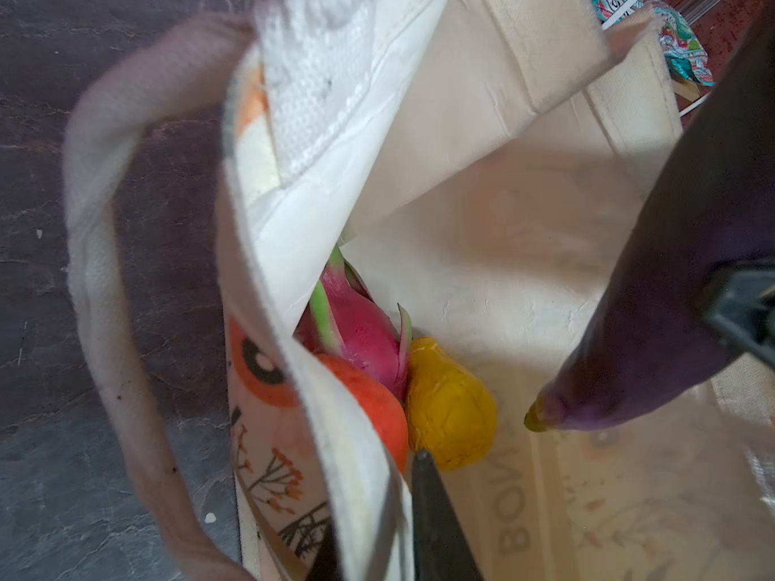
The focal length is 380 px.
Advancing 11cm: do the gripper fingertips pass the dragon fruit at [360, 323]?
A: No B: Yes
Answer: A
to avoid bumping into the dragon fruit at [360, 323], should the gripper go left or right?
A: left B: right
Answer: B
In the camera image, which side of the hand is the yellow fruit at [448, 418] on: right or left?
A: right B: left
Answer: A
To get to the dragon fruit at [360, 323], does the yellow fruit at [448, 418] need to travel up or down in the frame?
A: up B: down
Answer: A
